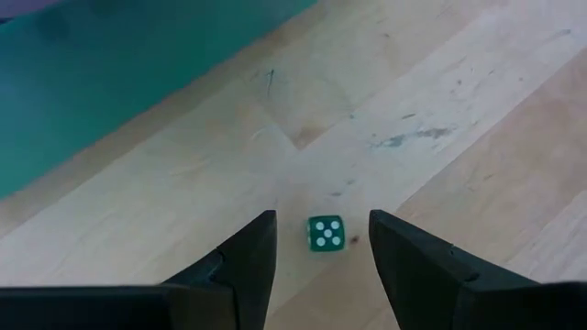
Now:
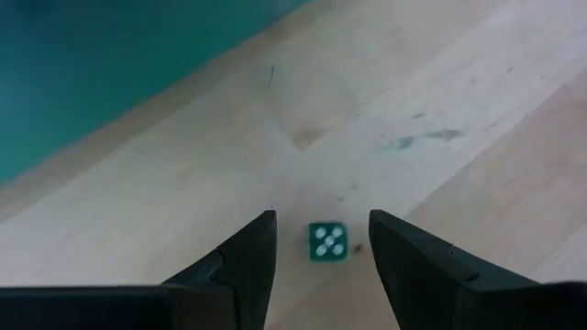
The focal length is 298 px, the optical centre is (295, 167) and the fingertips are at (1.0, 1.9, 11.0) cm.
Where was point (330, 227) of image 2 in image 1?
[328, 220]
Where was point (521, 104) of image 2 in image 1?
[502, 104]
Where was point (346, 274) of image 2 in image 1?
[343, 265]
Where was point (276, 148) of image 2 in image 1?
[276, 149]
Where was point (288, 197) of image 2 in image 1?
[288, 194]
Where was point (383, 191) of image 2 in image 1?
[377, 186]
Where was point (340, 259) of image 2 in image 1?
[338, 250]
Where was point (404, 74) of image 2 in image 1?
[395, 77]
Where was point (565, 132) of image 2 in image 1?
[542, 130]
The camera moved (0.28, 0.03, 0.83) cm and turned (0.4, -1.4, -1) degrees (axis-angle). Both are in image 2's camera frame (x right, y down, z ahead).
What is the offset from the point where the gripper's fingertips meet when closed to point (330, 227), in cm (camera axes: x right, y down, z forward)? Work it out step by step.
Match in image 1: (328, 220)
Lens distortion: small
With the camera's turn undone = (328, 220) rotated by (-0.4, 1.4, 1) degrees = (334, 223)
Parallax in x = 334 - 330 = 4 px, too small to triangulate
Depth ≈ 11.7 cm
Right of the camera = (x - centre x) · depth / focal length = (330 - 295) · 11.7 / 298 = 1.4 cm
Down from the camera = (y - centre y) · depth / focal length = (227 - 167) · 11.7 / 298 = 2.4 cm
Offset = (right, down, depth) - fingertips = (1.4, 2.4, 11.7) - (1.0, 1.9, 11.0) = (0.4, 0.5, 0.7) cm
Between the fingers? maybe
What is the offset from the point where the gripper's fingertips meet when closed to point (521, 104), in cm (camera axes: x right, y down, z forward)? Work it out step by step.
Match in image 1: (502, 104)
Lens distortion: small
With the camera's turn undone = (502, 104) rotated by (-0.4, 1.4, 1) degrees = (514, 109)
Parallax in x = 514 - 521 = -7 px, too small to triangulate
Depth ≈ 13.2 cm
Right of the camera = (x - centre x) · depth / focal length = (521 - 295) · 13.2 / 298 = 10.0 cm
Down from the camera = (y - centre y) · depth / focal length = (104 - 167) · 13.2 / 298 = -2.8 cm
Offset = (right, down, depth) - fingertips = (10.0, -2.8, 13.2) - (1.0, 1.9, 11.0) = (9.0, -4.7, 2.2) cm
Between the fingers? no
